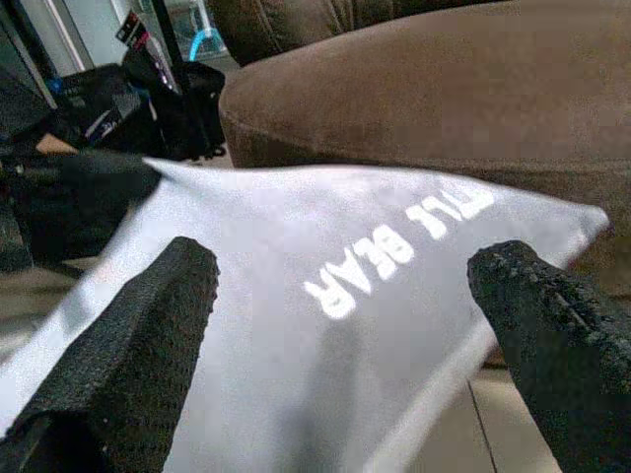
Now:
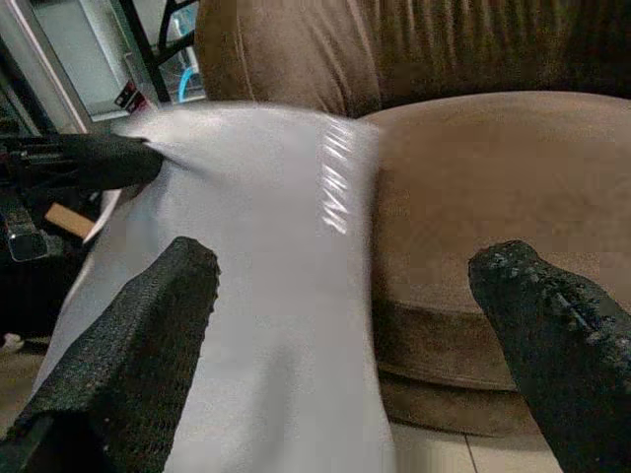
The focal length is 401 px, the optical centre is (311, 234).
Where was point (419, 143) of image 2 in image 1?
[431, 21]
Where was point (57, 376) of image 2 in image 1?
on the gripper
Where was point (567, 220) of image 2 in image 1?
[603, 63]
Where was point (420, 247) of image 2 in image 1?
[425, 97]
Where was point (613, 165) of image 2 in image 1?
out of view
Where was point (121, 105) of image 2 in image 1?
[123, 40]
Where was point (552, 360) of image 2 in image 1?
on the gripper
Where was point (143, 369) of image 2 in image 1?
on the gripper
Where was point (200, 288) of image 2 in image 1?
on the gripper
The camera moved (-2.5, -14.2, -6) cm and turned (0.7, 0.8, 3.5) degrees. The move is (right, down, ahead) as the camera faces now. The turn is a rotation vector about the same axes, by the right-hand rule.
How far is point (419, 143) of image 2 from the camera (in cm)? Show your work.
Same point in image 1: (431, 21)
Lens distortion: small
With the camera's turn undone = (431, 21) rotated by (-0.7, -0.8, -3.5) degrees = (411, 21)
Shift in y = 21 − 143 = -122 px
Pixels from centre = 21 − 234 = -213 px
Depth = (focal length × move down − pixels from centre × move ahead) ÷ shift = (401 × (-14.2) − (-213) × (-6)) ÷ (-122) = (-5694.2 − 1278) ÷ (-122) = -6972.2 ÷ (-122) = 57.1 cm
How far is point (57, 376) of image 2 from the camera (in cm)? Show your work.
Same point in image 1: it moves with the camera, so can't triangulate
Depth ≈ 6.0 cm
